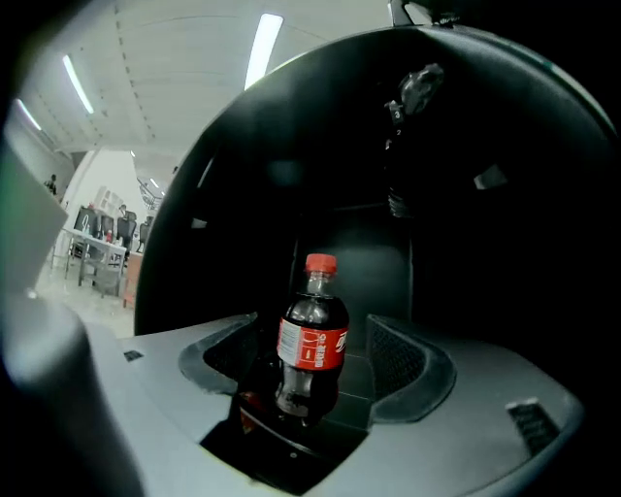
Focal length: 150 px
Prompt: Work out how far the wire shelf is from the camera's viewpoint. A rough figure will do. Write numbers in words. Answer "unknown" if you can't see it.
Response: unknown

Prompt: Depth reading at the surface at column 320, row 365? A rough figure will do. Write numbers in words.
Response: seven centimetres

Prompt: Point to the soda bottle. Answer "unknown" if you can't see it.
Response: column 311, row 340

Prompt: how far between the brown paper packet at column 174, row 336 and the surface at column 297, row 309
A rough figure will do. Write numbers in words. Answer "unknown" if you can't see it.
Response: unknown

